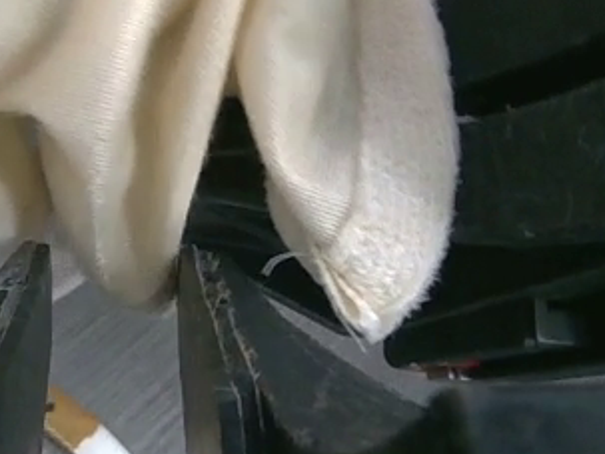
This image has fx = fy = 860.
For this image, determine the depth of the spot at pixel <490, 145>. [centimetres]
It's 13.8 cm away.
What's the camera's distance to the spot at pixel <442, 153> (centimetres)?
The depth is 13.9 cm.
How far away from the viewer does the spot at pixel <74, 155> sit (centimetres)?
That's 12.2 cm.
